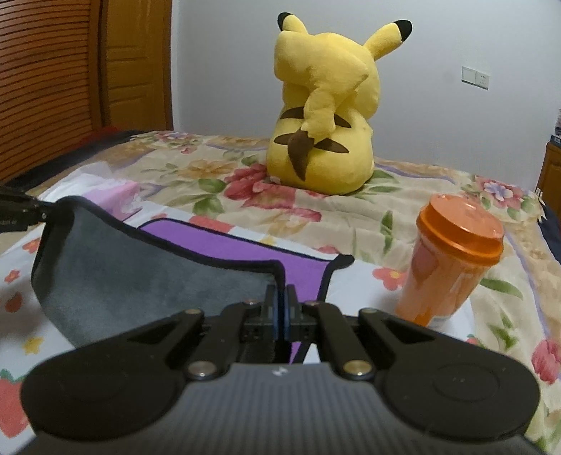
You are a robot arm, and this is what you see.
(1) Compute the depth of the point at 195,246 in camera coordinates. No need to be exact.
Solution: It's about 34 cm away.
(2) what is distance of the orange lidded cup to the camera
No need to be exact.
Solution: Roughly 16 cm from the viewpoint.
